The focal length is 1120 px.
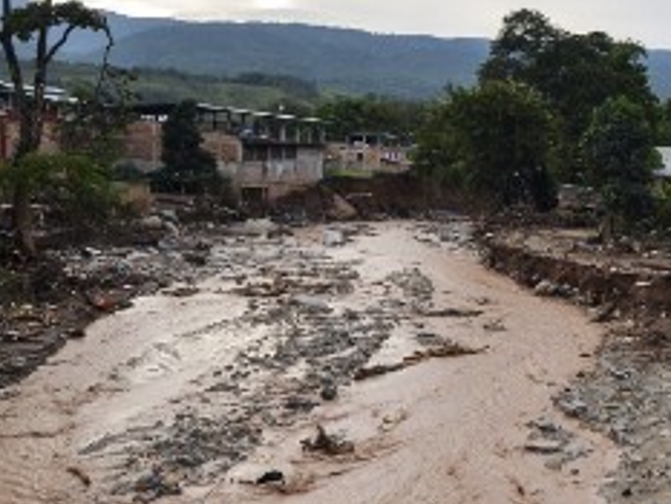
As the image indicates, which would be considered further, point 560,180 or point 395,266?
point 560,180

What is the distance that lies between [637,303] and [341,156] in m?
48.4

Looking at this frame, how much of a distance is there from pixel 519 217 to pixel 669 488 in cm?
4240

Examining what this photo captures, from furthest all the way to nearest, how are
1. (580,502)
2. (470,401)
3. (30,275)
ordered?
(30,275) → (470,401) → (580,502)

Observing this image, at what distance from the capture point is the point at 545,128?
184 ft

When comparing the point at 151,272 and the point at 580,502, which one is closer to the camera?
the point at 580,502

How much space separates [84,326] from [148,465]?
12.1 meters

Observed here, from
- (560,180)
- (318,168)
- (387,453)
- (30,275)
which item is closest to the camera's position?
(387,453)

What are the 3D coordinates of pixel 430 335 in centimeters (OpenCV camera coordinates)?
(259, 228, 3057)

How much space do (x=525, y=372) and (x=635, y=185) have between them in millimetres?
21448

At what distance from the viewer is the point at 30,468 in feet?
62.9

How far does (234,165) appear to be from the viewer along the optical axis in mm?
62061

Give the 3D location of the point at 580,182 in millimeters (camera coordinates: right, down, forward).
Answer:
(11642, -3357, 52665)

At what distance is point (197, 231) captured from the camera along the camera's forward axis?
5341 cm

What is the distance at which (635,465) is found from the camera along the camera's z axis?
1794cm

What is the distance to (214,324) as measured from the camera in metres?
31.8

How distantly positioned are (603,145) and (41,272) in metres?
22.6

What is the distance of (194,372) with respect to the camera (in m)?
26.0

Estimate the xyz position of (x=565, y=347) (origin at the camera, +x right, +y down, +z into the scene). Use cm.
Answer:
(610, 252, 2923)

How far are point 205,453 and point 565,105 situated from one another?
160 ft

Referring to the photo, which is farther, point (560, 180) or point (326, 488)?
point (560, 180)

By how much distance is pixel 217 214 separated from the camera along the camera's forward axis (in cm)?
5729

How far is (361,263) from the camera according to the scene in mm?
46203
